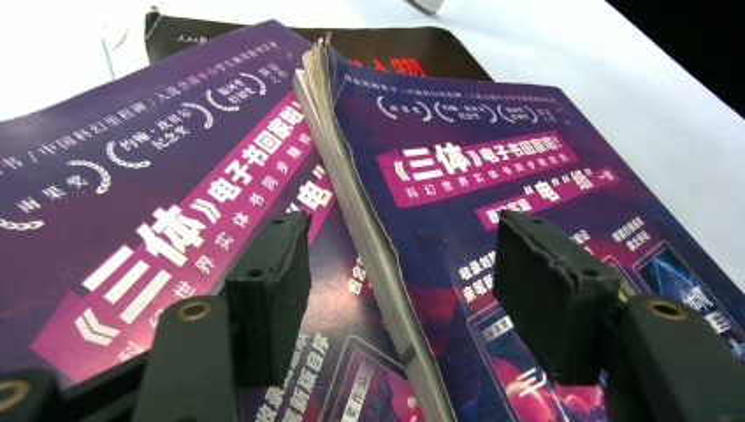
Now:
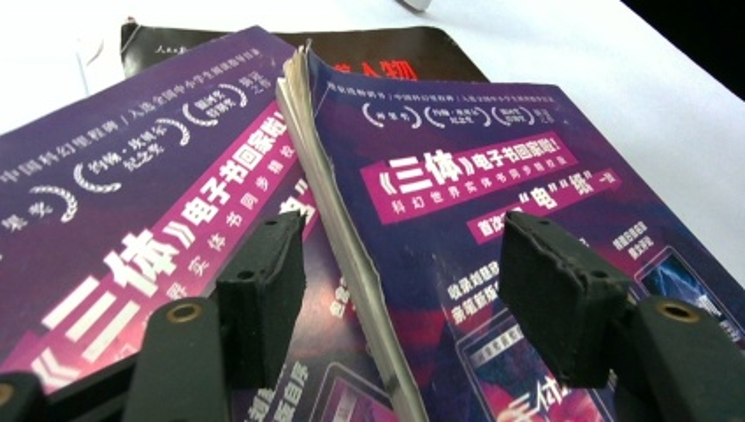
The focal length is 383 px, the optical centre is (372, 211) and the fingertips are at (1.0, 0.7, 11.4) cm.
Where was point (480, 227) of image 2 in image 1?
[488, 215]
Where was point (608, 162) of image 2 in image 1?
[607, 161]
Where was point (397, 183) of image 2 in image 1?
[411, 171]
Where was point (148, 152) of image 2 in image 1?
[175, 133]
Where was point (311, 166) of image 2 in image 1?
[330, 151]
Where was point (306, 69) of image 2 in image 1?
[326, 61]
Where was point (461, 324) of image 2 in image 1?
[472, 303]
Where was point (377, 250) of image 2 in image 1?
[394, 231]
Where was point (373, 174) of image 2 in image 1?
[388, 162]
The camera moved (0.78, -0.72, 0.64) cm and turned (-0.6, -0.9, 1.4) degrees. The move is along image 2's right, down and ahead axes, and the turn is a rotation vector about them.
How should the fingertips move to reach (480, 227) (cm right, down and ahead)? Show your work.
Match in image 1: (488, 215)
Lens distortion: small
Without the rotation = (488, 215) rotated by (0.6, 0.9, -1.4) degrees = (495, 208)
Shift in y = 208 - 227 = -19 px
Pixels from centre = 208 - 211 = -3 px
Depth = (focal length × move down - pixels from centre × move ahead) / shift = (383 × (-0.72) - (-3) × 0.64) / (-19) = (-275.76 - (-1.92)) / (-19) = -273.84 / (-19) = 14.4 cm
Right of the camera = (x - centre x) × depth / focal length = (480 - 372) × 14.4 / 383 = 4.1 cm
Down from the camera = (y - centre y) × depth / focal length = (227 - 211) × 14.4 / 383 = 0.6 cm
From the fingertips = (right, down, depth) - fingertips = (4.1, 0.6, 14.4) - (1.0, 0.7, 11.4) = (3.1, -0.1, 3.0) cm
Is that point where the fingertips would close? no
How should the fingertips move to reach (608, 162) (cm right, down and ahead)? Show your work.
Match in image 1: (607, 161)
Lens distortion: small
Without the rotation = (607, 161) rotated by (0.6, 0.9, -1.4) degrees = (614, 151)
Shift in y = 151 - 162 = -11 px
Pixels from centre = 151 - 211 = -60 px
Depth = (focal length × move down - pixels from centre × move ahead) / shift = (383 × (-0.72) - (-60) × 0.64) / (-11) = (-275.76 - (-38.4)) / (-11) = -237.36 / (-11) = 21.6 cm
Right of the camera ≈ 13.5 cm
Down from the camera ≈ -2.8 cm
From the fingertips = (right, down, depth) - fingertips = (13.5, -2.8, 21.6) - (1.0, 0.7, 11.4) = (12.5, -3.5, 10.2) cm
Is that point where the fingertips would close? no
